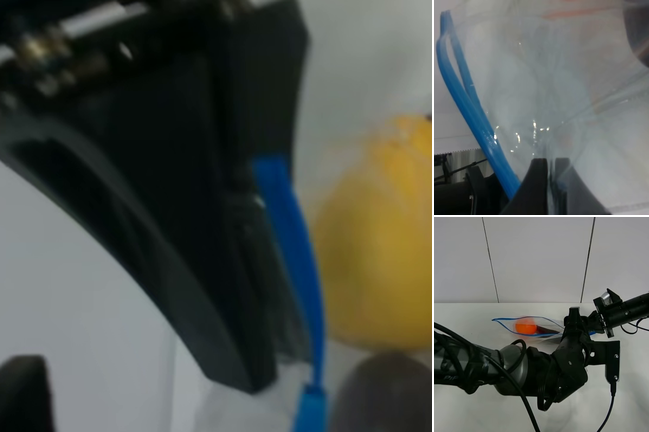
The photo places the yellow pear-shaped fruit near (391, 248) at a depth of 23.9 cm.
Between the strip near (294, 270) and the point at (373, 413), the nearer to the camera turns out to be the strip near (294, 270).
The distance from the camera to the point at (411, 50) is 30.8 cm.
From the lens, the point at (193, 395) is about 40.2 cm away.
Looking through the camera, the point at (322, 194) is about 26.1 cm away.
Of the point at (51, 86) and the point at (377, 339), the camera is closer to the point at (51, 86).
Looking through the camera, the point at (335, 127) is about 33.4 cm away.
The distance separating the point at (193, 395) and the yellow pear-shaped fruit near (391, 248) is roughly 19.9 cm.
